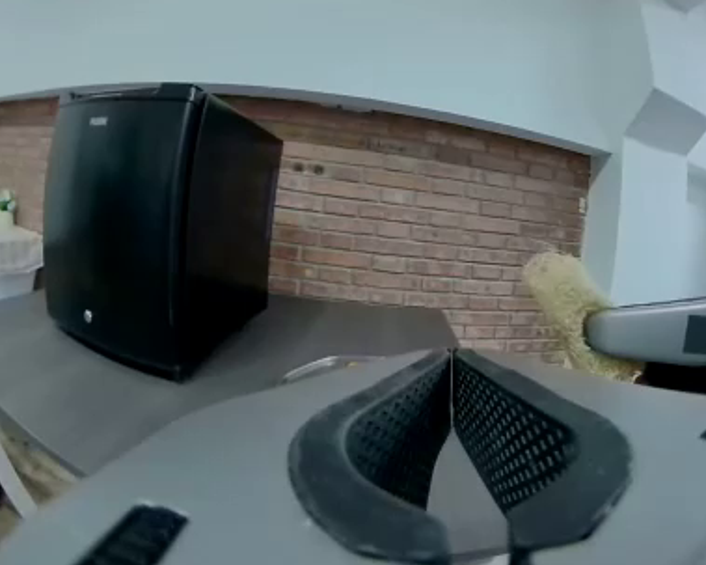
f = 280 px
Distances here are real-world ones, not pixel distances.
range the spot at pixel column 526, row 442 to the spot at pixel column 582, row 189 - 122cm.
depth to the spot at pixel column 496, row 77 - 67cm.
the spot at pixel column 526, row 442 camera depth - 6cm.
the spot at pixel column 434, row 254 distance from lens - 97cm.
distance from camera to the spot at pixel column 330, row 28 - 71cm.
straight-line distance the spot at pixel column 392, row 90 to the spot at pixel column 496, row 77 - 36cm.
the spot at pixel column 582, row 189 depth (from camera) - 83cm.
